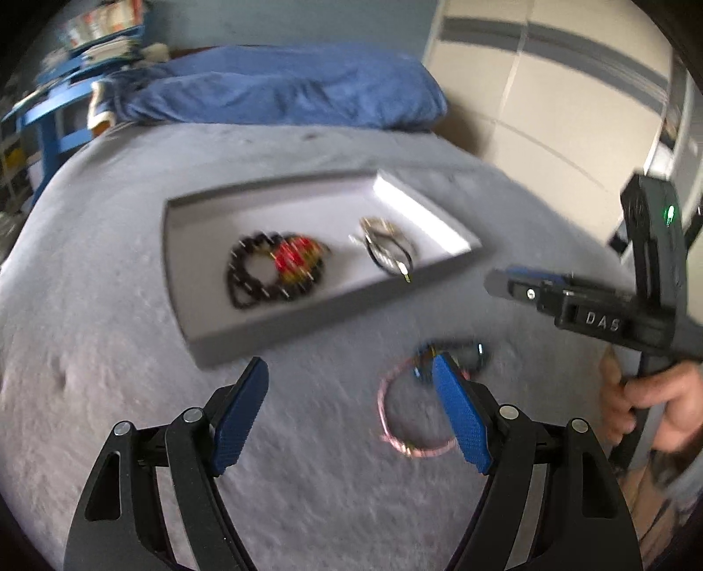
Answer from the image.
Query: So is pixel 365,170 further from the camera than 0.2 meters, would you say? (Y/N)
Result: Y
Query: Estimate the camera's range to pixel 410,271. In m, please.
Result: 0.210 meters
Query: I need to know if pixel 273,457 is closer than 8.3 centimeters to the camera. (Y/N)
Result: N
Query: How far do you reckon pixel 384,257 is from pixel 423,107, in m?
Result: 0.919 meters
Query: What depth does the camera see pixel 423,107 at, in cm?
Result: 84.7 centimeters
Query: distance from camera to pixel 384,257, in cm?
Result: 26.8 centimeters
